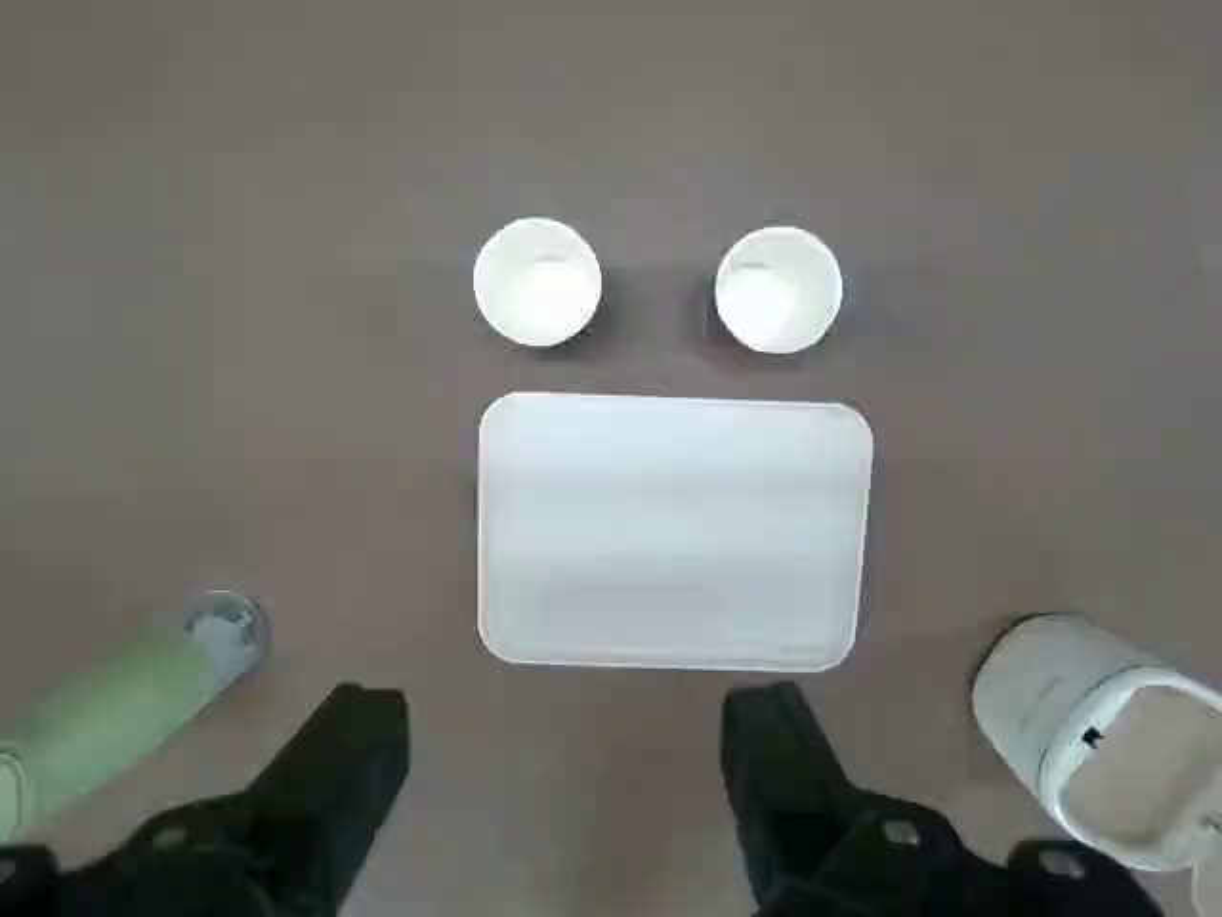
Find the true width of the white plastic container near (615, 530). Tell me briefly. Probably around 0.217 m.
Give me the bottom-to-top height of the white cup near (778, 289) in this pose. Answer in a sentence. It stands 0.092 m high.
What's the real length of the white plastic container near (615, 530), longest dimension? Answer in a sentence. It's 0.306 m long.
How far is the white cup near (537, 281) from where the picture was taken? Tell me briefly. Maybe 0.538 m.
